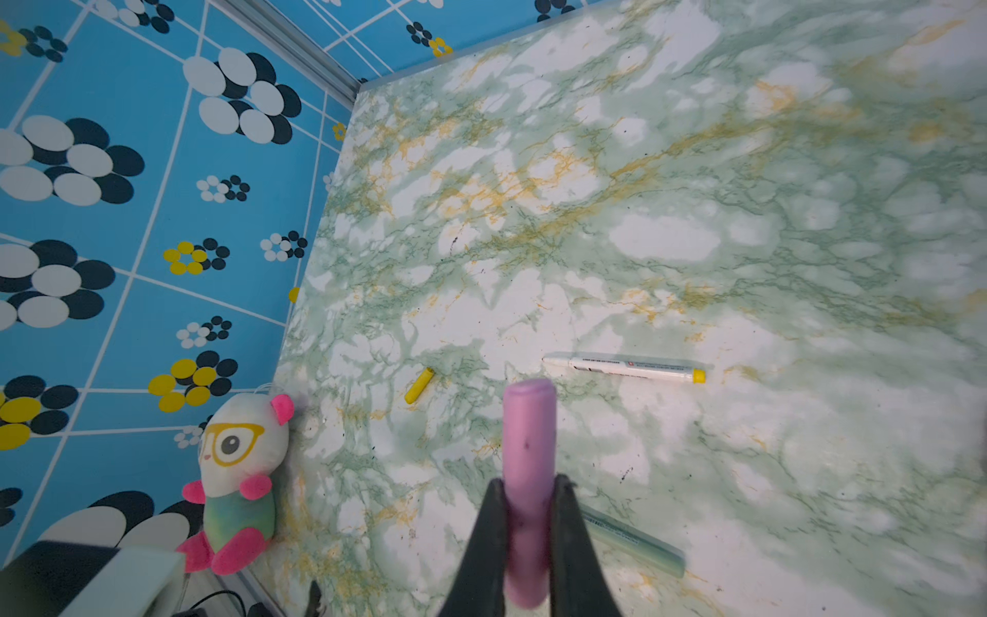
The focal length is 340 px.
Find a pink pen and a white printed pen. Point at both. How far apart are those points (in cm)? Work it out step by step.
Pink pen: at (529, 397), depth ≈ 7.9 cm
White printed pen: at (601, 365), depth ≈ 27.3 cm
Gap in the image plane ≈ 7.2 cm
Depth gap = 27.3 − 7.9 = 19.4 cm
Straight-line distance = √(gap in the image plane² + depth gap²) = √(7.2² + 19.4²) = 20.7 cm
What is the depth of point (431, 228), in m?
0.425
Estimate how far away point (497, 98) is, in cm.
41.9
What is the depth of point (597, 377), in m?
0.283
